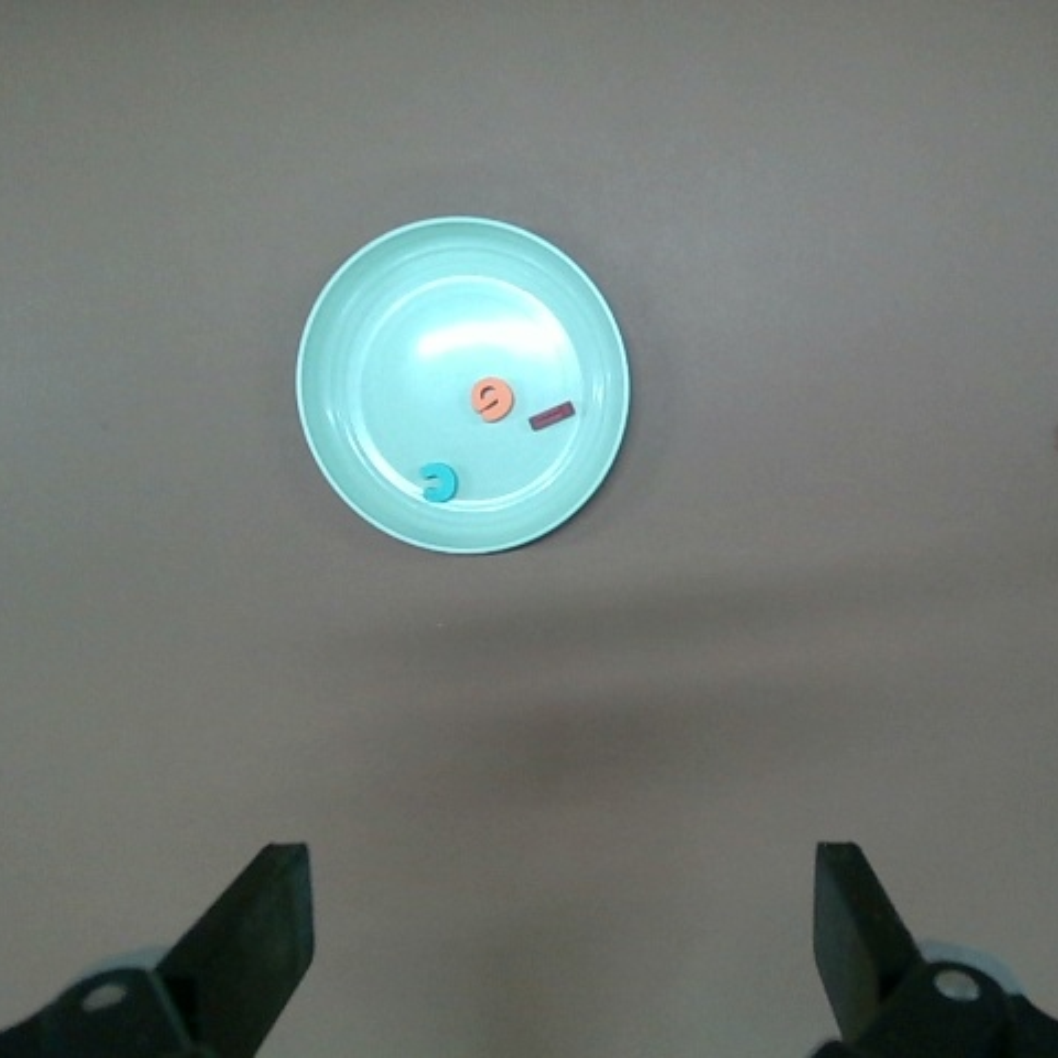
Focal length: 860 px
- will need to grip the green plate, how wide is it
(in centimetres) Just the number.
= 19.8
